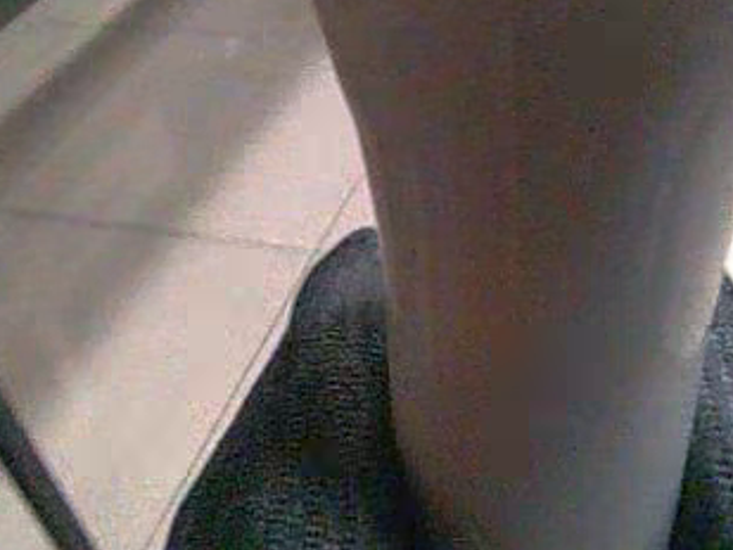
Of the surface at x=397, y=499 and the surface at x=269, y=378, the one in front from the camera's view is the surface at x=397, y=499.
The estimated depth of the surface at x=477, y=458 from the camera is 58 millimeters.
From the viewpoint of this photo, the surface at x=340, y=363 is 66 millimeters away.
Looking through the camera, the surface at x=338, y=427 is about 62 millimeters away.
The distance between the camera and the surface at x=615, y=432 comes out to 55 millimeters.
As far as I can tell, the surface at x=281, y=366 is 83 millimeters from the camera.
